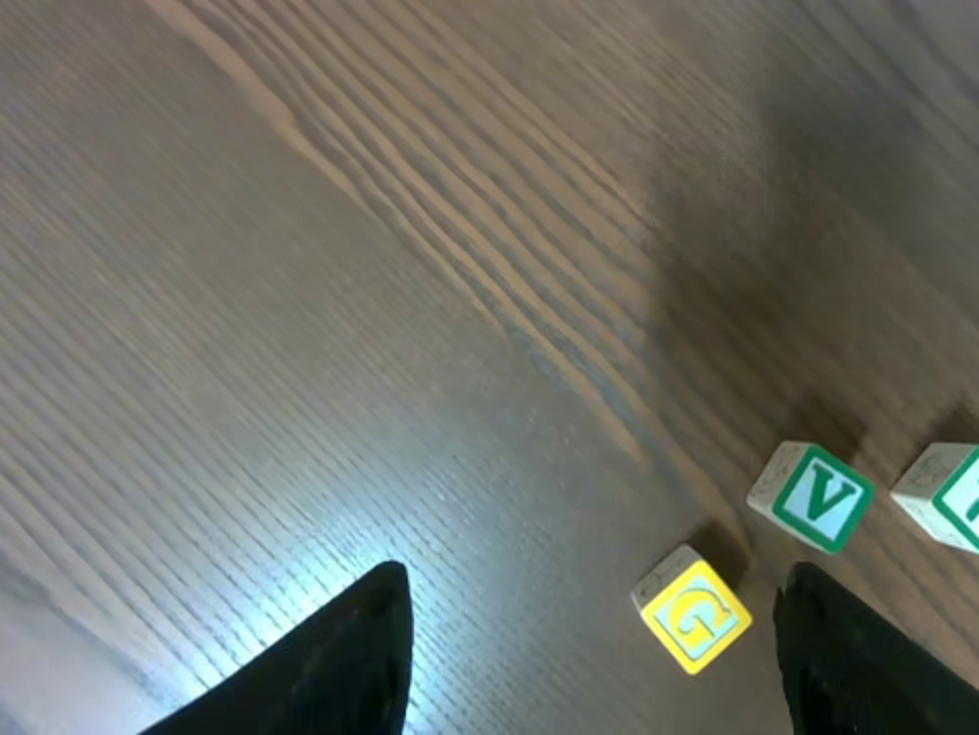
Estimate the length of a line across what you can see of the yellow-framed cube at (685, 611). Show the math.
Real span ≈ 3.2 cm
Endpoints: (657, 638), (723, 577)
Span in the image = √((723 - 657)² + (638 - 577)²) = 90 px
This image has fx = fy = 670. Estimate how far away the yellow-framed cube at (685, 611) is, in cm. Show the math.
Depth = focal length × real span / span in the image = 670 × 3.2 / 90 = 23.8 cm
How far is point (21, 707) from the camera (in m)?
0.24
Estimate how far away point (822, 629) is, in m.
0.08
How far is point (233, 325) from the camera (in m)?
0.26
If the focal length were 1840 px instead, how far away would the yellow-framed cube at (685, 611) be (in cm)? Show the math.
Depth = focal length × real span / span in the image = 1840 × 3.2 / 90 = 65.4 cm
